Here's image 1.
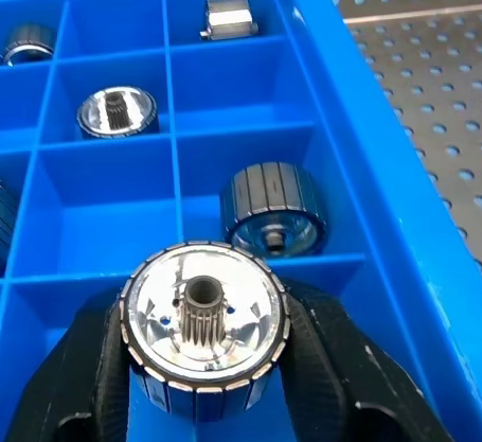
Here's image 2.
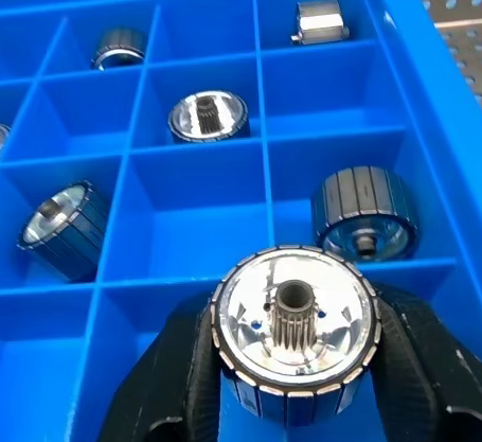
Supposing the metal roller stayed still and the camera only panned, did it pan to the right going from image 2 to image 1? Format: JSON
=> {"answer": "yes"}
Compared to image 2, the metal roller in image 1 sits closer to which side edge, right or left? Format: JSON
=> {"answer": "left"}
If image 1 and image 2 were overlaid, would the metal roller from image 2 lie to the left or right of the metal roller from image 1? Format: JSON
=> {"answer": "right"}
